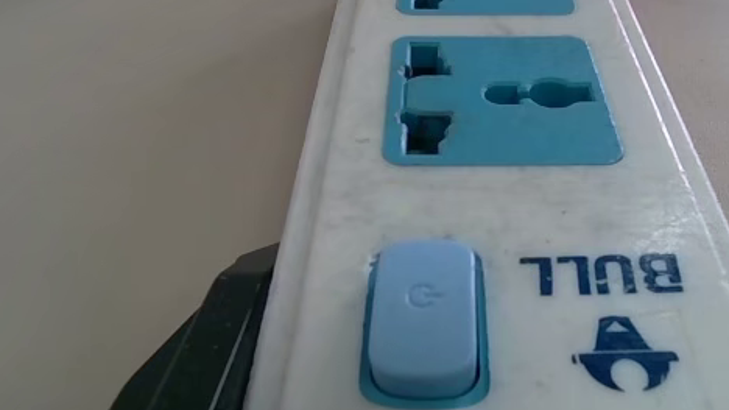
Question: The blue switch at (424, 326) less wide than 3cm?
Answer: Yes.

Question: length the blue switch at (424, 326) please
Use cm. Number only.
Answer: 1.8

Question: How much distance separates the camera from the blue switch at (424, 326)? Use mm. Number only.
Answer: 62

